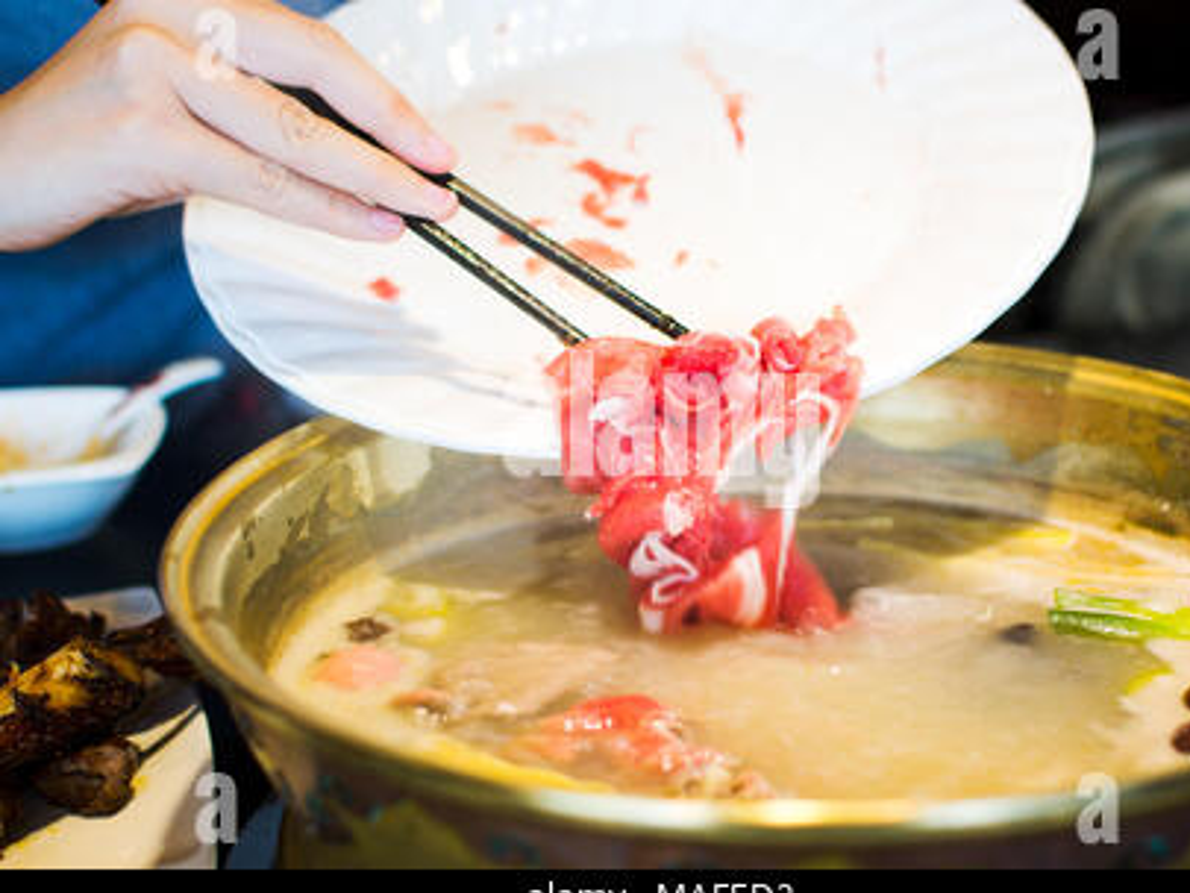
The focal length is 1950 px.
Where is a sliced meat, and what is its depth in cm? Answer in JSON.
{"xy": [636, 750], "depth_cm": 52.7}
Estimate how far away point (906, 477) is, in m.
0.68
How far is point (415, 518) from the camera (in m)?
0.65
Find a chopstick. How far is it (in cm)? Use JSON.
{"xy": [518, 236], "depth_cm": 57.0}
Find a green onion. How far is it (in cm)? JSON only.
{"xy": [1135, 621], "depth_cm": 58.8}
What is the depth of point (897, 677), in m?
0.57
